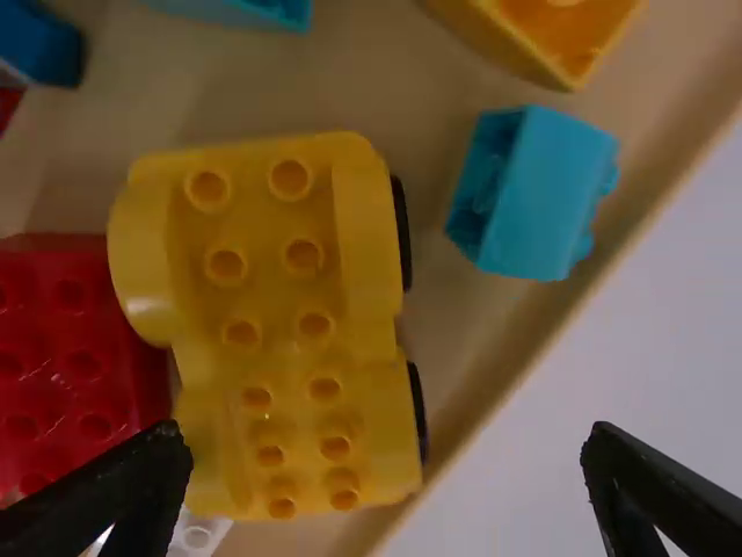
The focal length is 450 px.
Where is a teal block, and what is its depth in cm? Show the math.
Position in the image: (539, 192)
Endpoints: (508, 277), (559, 111)
Span in the image = sqrt((559 - 508)**2 + (277 - 111)**2) = 174 px
Physical span ~ 3.3 cm
Depth = focal length * physical span / span in the image = 450 * 3.3 / 174 = 8.5 cm
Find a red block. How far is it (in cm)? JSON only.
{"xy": [70, 348], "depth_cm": 10.2}
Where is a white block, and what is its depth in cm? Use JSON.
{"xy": [199, 536], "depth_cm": 13.7}
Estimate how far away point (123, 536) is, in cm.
8.0
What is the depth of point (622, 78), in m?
0.11
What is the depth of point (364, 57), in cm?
10.6
